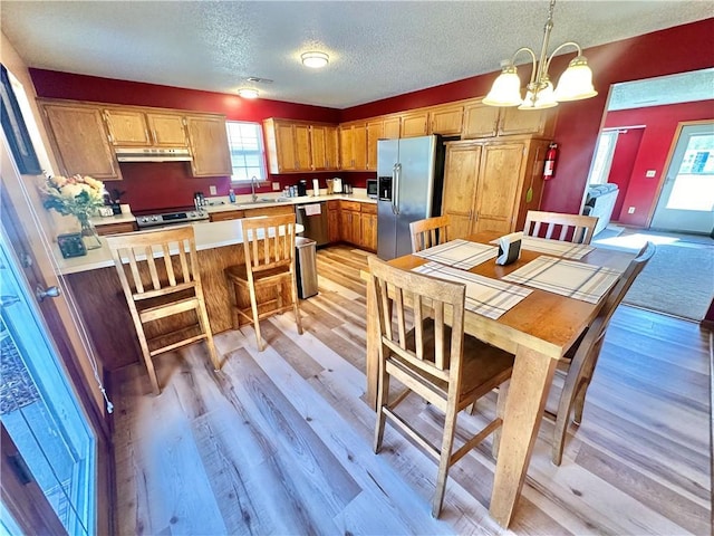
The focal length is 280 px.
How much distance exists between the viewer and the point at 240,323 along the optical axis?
8.81 ft

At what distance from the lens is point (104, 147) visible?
3.35 meters

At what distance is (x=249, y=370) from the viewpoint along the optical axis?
212 cm

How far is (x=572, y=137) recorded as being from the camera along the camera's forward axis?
2.97 meters

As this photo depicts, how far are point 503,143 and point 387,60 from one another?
4.97 ft

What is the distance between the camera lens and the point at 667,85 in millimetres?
3826

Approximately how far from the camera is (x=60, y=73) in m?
3.12

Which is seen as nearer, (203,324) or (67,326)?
(67,326)

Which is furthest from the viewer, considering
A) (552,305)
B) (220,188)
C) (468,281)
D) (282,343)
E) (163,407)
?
(220,188)

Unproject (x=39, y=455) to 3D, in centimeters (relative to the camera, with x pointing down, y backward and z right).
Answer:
(63, -94, -106)

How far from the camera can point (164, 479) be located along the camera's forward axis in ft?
4.56

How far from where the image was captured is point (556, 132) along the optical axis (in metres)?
3.07

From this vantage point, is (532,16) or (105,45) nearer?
(532,16)

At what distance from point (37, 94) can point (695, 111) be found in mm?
10158

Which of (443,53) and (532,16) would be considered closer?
(532,16)

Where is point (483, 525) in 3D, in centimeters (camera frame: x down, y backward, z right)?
(110, -120, 54)

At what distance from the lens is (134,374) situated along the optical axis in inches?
82.4

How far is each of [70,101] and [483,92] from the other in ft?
15.6

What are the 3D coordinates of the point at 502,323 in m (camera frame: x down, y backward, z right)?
(0.21, -1.05, 0.54)

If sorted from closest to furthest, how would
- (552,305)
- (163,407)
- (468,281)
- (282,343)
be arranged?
(552,305)
(468,281)
(163,407)
(282,343)

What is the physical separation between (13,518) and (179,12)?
9.07 feet

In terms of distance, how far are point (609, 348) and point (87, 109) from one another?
5763mm

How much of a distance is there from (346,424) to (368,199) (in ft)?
12.6
